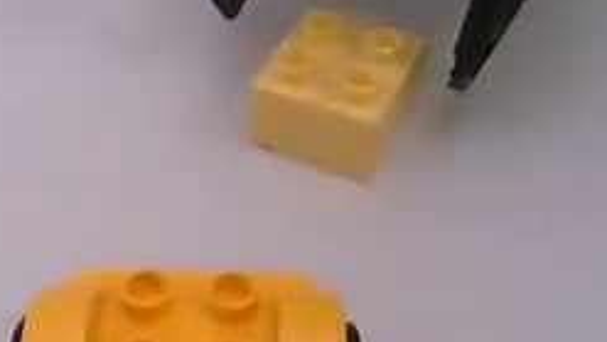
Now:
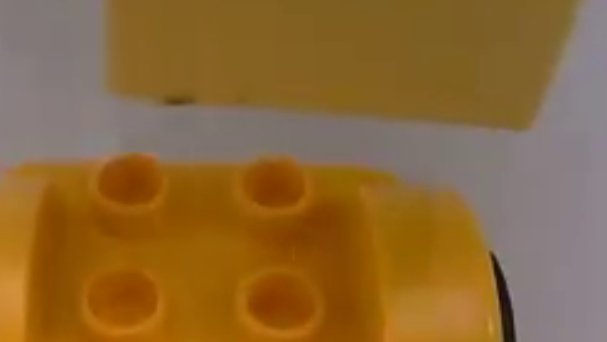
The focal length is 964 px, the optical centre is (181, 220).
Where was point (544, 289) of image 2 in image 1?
out of view
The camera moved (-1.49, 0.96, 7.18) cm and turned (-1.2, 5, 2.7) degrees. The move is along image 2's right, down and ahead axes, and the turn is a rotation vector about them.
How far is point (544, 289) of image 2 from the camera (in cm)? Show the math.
In image 1: out of view, so can't triangulate
Depth by eye ≈ 13.0 cm
